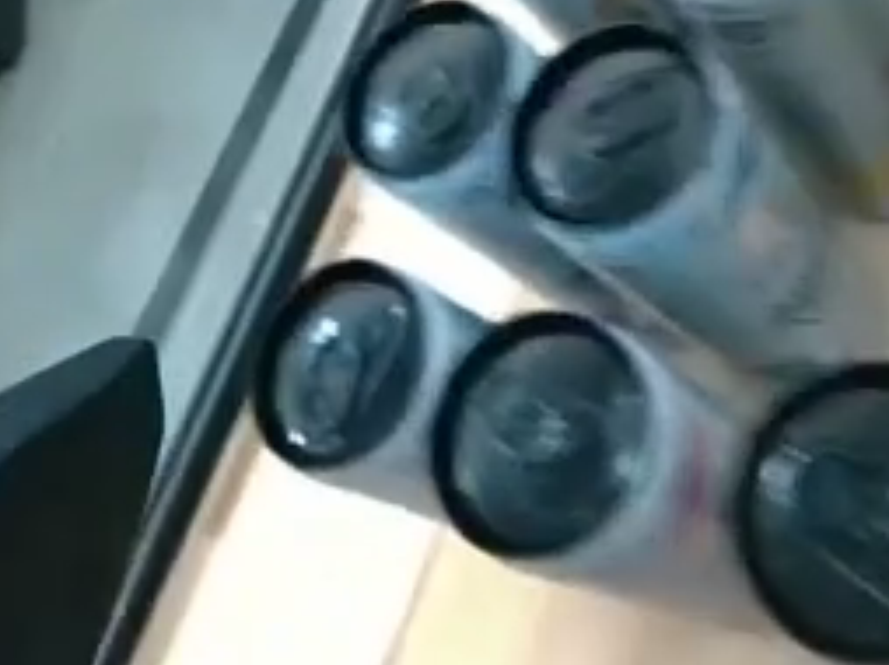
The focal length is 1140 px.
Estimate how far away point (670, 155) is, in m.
0.254
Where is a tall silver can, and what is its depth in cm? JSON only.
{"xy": [659, 183], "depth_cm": 25.3}
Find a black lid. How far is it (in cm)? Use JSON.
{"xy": [876, 547], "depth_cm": 19.8}
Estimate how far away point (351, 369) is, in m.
0.277
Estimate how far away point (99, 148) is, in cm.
218.2
